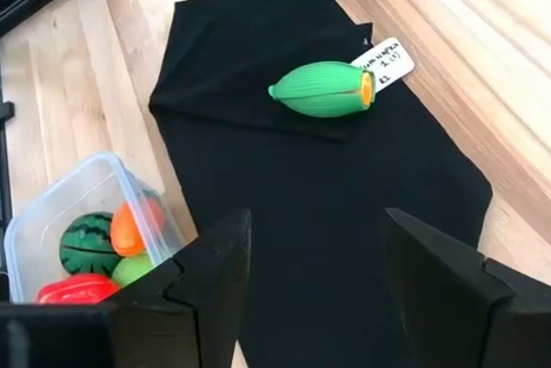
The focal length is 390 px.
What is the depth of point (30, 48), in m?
0.556
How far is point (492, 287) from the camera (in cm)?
6.4
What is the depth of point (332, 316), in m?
0.284
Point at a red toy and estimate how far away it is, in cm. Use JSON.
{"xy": [85, 289], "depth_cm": 27.9}
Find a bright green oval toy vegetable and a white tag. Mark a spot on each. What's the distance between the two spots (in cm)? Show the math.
Bright green oval toy vegetable: pixel (326, 90), depth ≈ 31.5 cm
White tag: pixel (386, 60), depth ≈ 34.3 cm
Offset in the image plane ≈ 6.5 cm
Depth offset = 34.3 − 31.5 = 2.8 cm
Total distance = √(offset in the image plane² + depth offset²) = √(6.5² + 2.8²) = 7.1 cm
